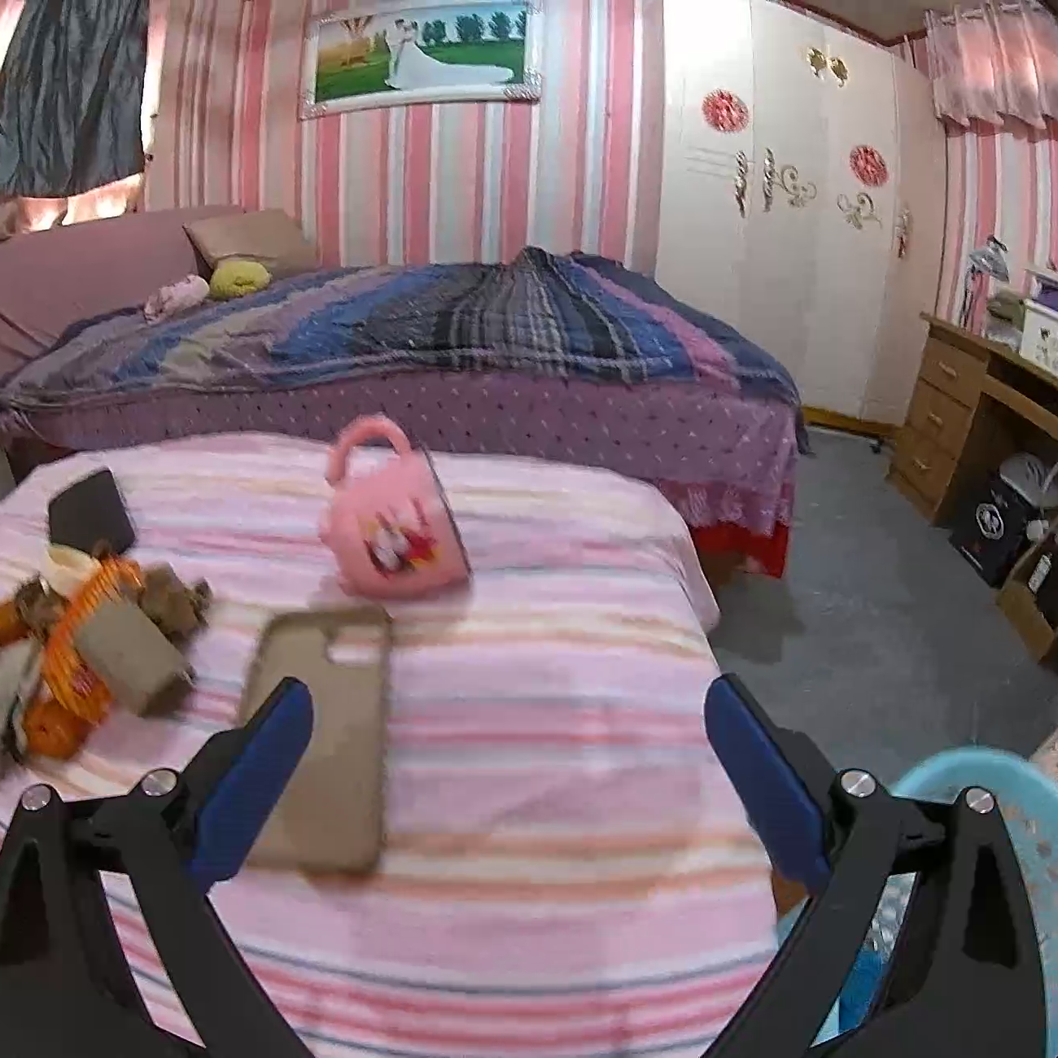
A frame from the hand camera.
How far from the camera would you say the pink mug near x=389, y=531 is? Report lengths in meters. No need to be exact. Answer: about 0.26 meters
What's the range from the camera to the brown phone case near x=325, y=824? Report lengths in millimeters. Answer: about 171 millimeters
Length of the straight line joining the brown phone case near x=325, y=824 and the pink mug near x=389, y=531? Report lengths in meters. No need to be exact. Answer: about 0.15 meters
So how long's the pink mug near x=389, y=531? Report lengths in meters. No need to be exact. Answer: about 0.10 meters
